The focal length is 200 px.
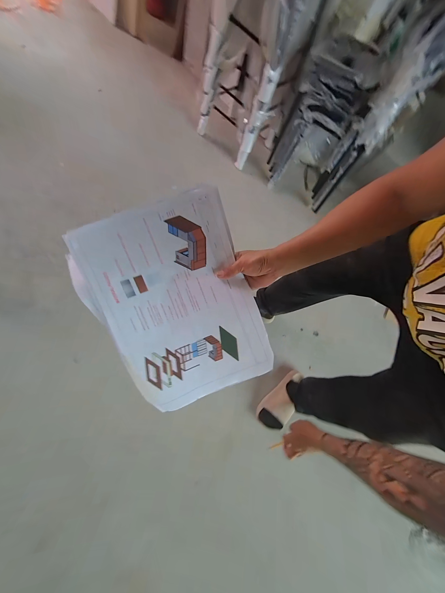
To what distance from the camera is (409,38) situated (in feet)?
2.490

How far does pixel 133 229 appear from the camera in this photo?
39.7 centimetres

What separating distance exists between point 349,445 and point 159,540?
48.5cm

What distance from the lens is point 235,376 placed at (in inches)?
17.43

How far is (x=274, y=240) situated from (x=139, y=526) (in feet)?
5.174

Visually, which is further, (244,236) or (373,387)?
(244,236)

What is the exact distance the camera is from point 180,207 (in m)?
0.402

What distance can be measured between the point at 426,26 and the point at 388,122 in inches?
11.16

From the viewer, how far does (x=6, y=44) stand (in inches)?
46.68

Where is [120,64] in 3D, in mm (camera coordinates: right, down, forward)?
(-716, -1632, 1385)

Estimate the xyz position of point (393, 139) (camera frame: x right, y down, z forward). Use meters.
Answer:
(1.222, -1.123, 1.408)

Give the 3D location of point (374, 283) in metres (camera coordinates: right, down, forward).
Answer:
(0.394, -0.033, 0.511)

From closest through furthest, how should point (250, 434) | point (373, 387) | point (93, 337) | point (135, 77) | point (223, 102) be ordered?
point (373, 387) → point (93, 337) → point (250, 434) → point (223, 102) → point (135, 77)

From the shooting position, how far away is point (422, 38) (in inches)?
29.01

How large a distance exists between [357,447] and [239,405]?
601mm

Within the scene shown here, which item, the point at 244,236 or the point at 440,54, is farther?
the point at 244,236

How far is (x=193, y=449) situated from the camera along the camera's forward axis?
0.753m

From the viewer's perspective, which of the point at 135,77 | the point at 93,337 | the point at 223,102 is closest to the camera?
the point at 93,337

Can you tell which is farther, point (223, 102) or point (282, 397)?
point (223, 102)

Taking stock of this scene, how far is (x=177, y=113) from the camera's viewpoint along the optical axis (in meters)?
1.686

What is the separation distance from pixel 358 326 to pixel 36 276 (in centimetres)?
152.4

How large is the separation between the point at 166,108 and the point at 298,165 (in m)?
1.197

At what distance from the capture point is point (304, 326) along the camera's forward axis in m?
1.088
